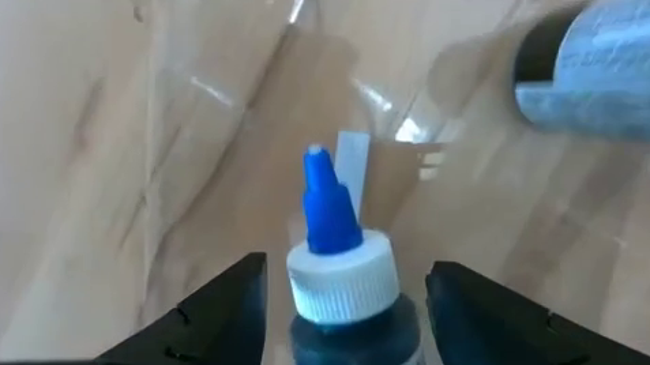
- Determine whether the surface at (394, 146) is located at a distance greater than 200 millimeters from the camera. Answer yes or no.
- No
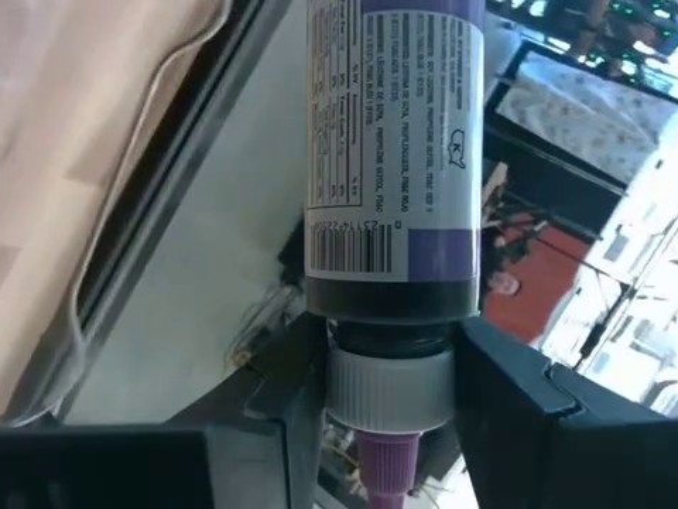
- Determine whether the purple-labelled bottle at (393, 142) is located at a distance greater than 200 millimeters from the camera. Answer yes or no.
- No
